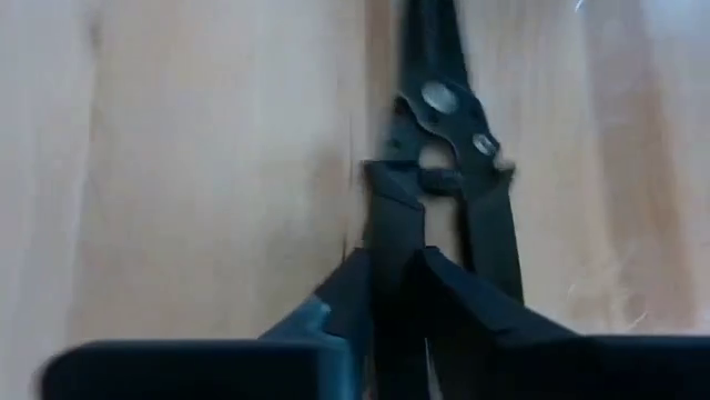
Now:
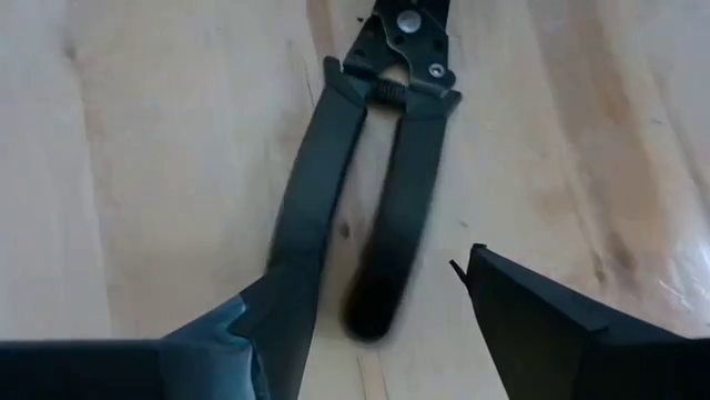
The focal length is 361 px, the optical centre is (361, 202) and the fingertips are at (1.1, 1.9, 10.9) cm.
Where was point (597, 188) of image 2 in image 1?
[634, 305]
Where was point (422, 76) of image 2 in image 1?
[468, 153]
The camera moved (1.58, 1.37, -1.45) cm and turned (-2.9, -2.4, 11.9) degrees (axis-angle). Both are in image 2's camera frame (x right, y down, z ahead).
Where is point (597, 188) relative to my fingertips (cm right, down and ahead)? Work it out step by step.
Same point in image 1: (634, 305)
Lens distortion: small
With the camera's turn undone = (634, 305) rotated by (2.9, 2.4, -11.9) degrees = (670, 228)
Parallax in x = 670 - 597 = 73 px
Pixels from centre = 670 - 361 = 309 px
Depth = (focal length * move right - pixels from centre * move ahead) / parallax = (361 * 1.58 - 309 * (-1.45)) / 73 = (570.38 - (-448.05)) / 73 = 1018.43 / 73 = 14.0 cm
Right of the camera = (x - centre x) * depth / focal length = (597 - 361) * 14.0 / 361 = 9.2 cm
Down from the camera = (y - centre y) * depth / focal length = (188 - 202) * 14.0 / 361 = -0.5 cm
From the fingertips = (right, down, depth) - fingertips = (9.2, -0.5, 14.0) - (1.1, 1.9, 10.9) = (8.1, -2.4, 3.1) cm
If I closed now, would that point be between the fingertips? no
